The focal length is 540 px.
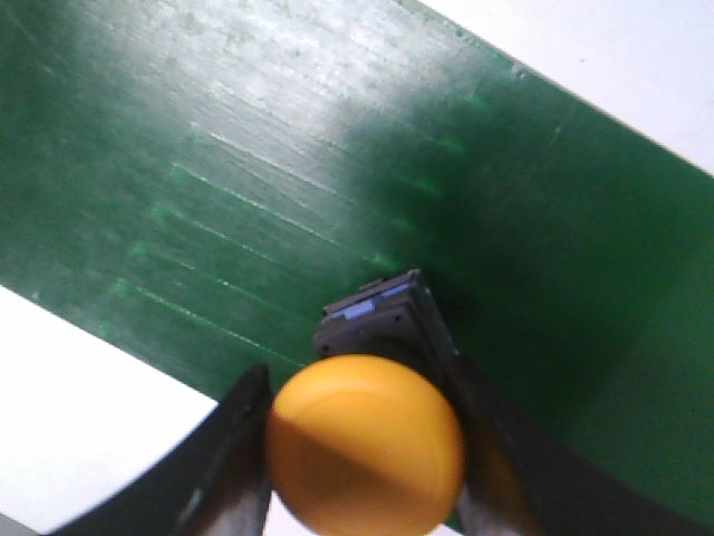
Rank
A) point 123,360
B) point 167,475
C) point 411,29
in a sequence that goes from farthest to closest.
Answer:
point 123,360, point 411,29, point 167,475

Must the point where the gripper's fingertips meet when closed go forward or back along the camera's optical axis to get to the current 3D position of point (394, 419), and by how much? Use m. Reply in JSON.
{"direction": "back", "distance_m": 0.023}

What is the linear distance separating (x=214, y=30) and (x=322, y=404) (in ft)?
0.424

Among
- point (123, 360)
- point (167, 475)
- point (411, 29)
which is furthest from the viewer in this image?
point (123, 360)

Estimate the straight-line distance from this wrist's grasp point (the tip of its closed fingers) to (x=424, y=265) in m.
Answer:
0.075

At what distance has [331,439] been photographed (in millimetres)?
95

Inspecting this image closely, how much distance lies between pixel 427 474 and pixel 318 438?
2.0cm

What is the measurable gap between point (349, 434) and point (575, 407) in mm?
122

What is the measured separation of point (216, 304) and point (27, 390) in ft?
0.505

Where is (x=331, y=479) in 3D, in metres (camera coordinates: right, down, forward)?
(-0.005, 0.039, 0.096)

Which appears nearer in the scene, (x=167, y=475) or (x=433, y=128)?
(x=167, y=475)

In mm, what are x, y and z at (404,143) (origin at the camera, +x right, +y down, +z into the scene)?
(14, -36, 175)

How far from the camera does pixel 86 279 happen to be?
19.2 cm

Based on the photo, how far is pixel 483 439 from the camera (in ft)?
0.285

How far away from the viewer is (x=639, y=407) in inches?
7.36

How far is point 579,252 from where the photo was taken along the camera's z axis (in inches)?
7.00

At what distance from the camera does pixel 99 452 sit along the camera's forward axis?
28.3cm

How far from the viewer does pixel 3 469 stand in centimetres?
28.7

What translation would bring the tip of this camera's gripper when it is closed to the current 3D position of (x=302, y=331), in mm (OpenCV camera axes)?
(-21, -6, 74)

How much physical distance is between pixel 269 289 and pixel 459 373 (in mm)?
99

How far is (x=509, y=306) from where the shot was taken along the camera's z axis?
0.602 ft

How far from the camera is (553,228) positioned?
0.177 metres

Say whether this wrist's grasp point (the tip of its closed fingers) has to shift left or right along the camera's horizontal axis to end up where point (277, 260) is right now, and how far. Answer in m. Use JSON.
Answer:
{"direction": "left", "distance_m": 0.029}

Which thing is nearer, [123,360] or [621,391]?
[621,391]

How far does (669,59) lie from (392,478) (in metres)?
0.213

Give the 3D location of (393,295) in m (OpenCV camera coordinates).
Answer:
(0.009, 0.010, 0.146)
